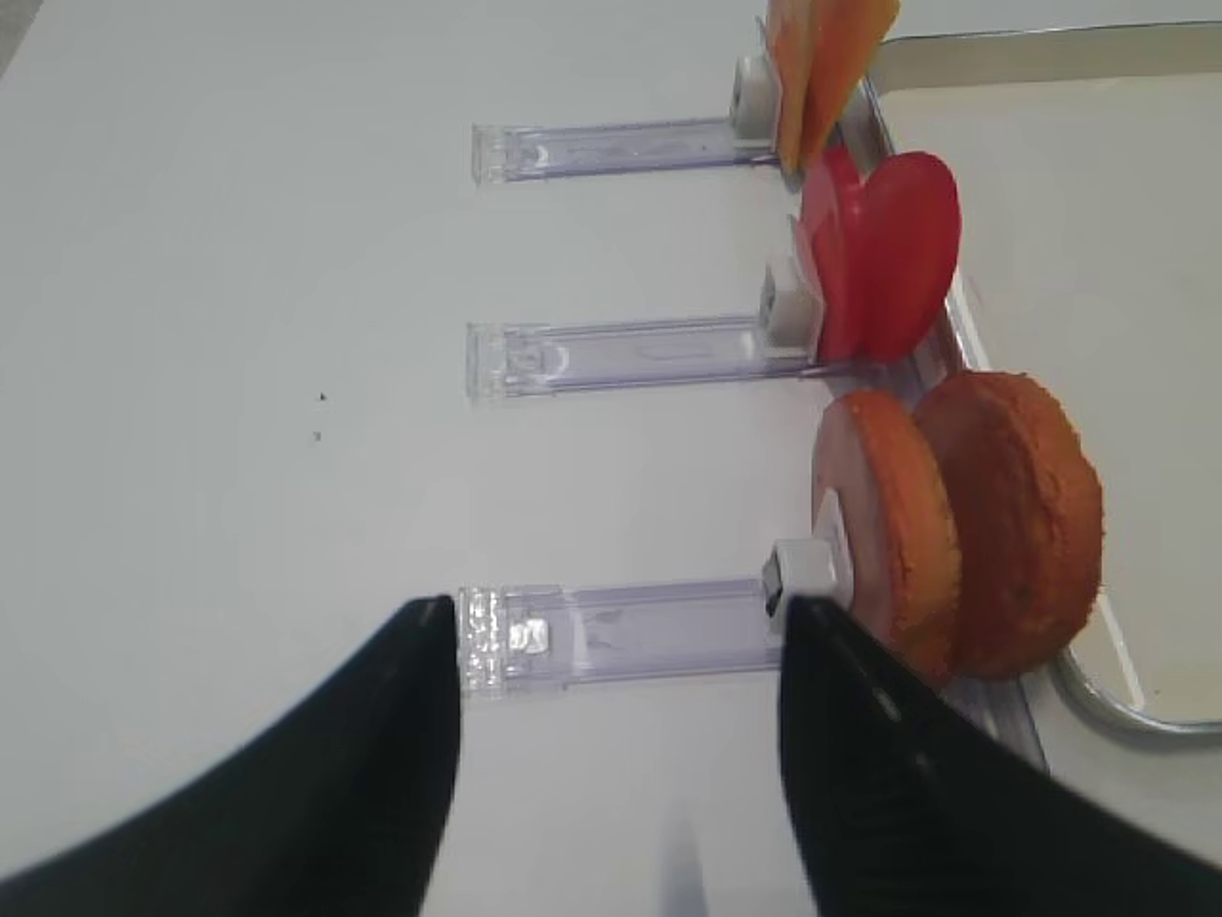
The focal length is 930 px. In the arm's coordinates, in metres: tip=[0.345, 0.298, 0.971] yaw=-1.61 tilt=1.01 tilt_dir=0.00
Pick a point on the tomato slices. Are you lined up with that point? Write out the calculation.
Tomato slices: at (883, 251)
Spot straight below the gripper: (659, 904)
Error right in the picture ≈ 0.091 m
Error up in the picture ≈ 0.203 m
Picture right, in the arm's axes = (cos(yaw), sin(yaw)) = (cos(-1.61), sin(-1.61)) = (-0.039, -0.999)
Picture up, in the arm's axes = (-sin(yaw), cos(yaw)) = (0.999, -0.039)
Move = error right × picture right + error up × picture up = 0.091 × (-0.039, -0.999) + 0.203 × (0.999, -0.039) = (0.199, -0.099) m
Goal = tip + move = (0.345, 0.298) + (0.199, -0.099) = (0.544, 0.199) m
Distance to move = √(0.199² + (-0.099)²) = 0.222 m
Lined up (within 0.02 m)? 0.222 ≥ 0.02, so no
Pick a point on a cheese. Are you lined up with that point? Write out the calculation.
Cheese: at (821, 58)
Spot straight below the gripper: (659, 904)
Error right in the picture ≈ 0.086 m
Error up in the picture ≈ 0.328 m
Picture right, in the arm's axes = (cos(yaw), sin(yaw)) = (cos(-1.61), sin(-1.61)) = (-0.039, -0.999)
Picture up, in the arm's axes = (-sin(yaw), cos(yaw)) = (0.999, -0.039)
Move = error right × picture right + error up × picture up = 0.086 × (-0.039, -0.999) + 0.328 × (0.999, -0.039) = (0.324, -0.099) m
Goal = tip + move = (0.345, 0.298) + (0.324, -0.099) = (0.669, 0.199) m
Distance to move = √(0.324² + (-0.099)²) = 0.339 m
Lined up (within 0.02 m)? 0.339 ≥ 0.02, so no
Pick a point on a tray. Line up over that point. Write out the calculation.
Tray: at (1108, 287)
Spot straight below the gripper: (659, 904)
Error right in the picture ≈ 0.208 m
Error up in the picture ≈ 0.242 m
Picture right, in the arm's axes = (cos(yaw), sin(yaw)) = (cos(-1.61), sin(-1.61)) = (-0.039, -0.999)
Picture up, in the arm's axes = (-sin(yaw), cos(yaw)) = (0.999, -0.039)
Move = error right × picture right + error up × picture up = 0.208 × (-0.039, -0.999) + 0.242 × (0.999, -0.039) = (0.234, -0.217) m
Goal = tip + move = (0.345, 0.298) + (0.234, -0.217) = (0.579, 0.081) m
Distance to move = √(0.234² + (-0.217)²) = 0.319 m
Lined up before the move (within 0.02 m)? 0.319 ≥ 0.02, so no
